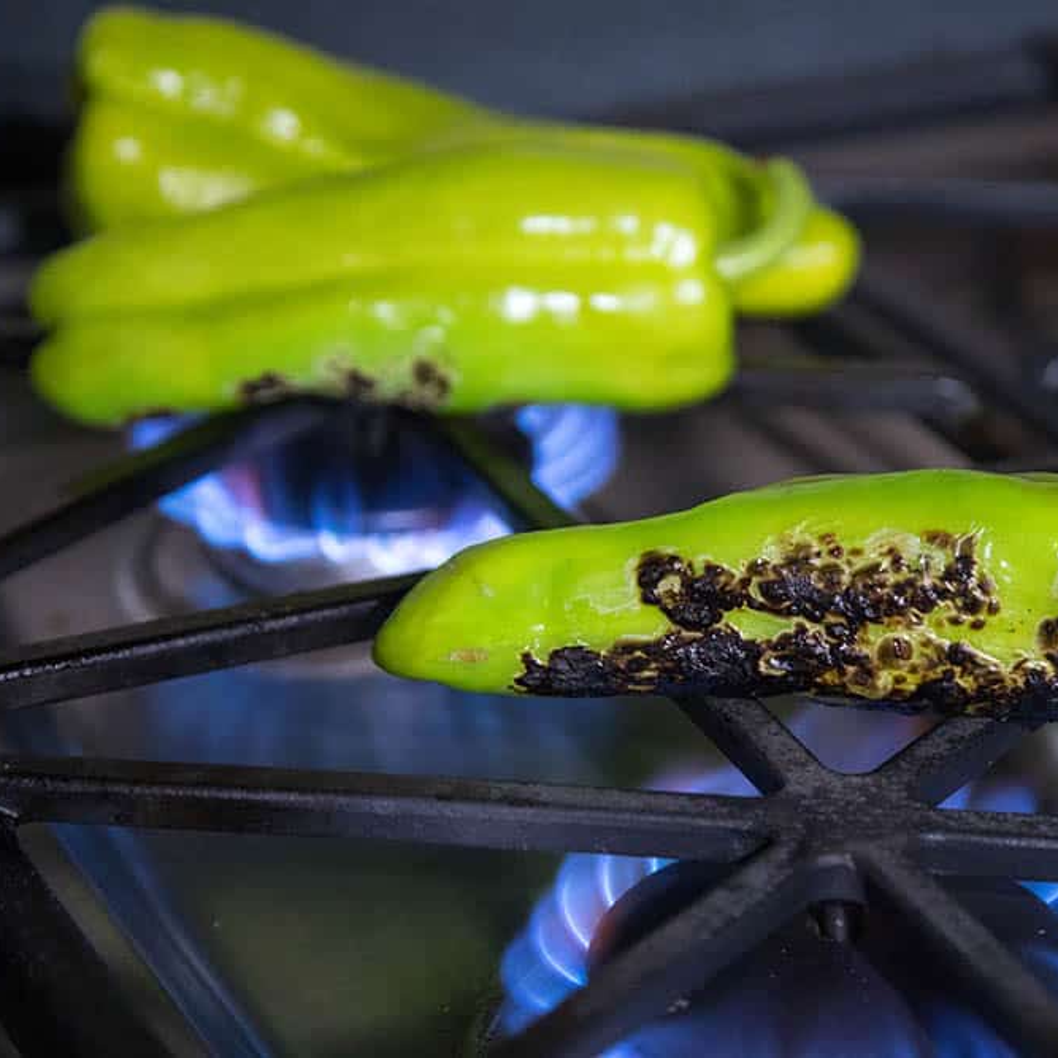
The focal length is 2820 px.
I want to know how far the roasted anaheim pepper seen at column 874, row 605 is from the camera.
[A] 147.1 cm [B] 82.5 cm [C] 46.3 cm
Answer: C
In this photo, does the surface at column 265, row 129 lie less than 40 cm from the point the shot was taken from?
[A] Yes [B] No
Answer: B
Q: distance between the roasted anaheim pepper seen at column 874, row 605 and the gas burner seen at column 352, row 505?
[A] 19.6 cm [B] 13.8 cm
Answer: B
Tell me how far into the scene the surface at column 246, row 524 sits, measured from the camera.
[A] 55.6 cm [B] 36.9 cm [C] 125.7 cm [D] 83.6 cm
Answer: A
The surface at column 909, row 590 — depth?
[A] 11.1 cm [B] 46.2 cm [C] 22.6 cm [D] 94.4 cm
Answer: B
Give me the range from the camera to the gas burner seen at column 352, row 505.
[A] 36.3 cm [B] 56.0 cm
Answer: B
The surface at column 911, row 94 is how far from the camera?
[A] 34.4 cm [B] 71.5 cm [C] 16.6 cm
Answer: B
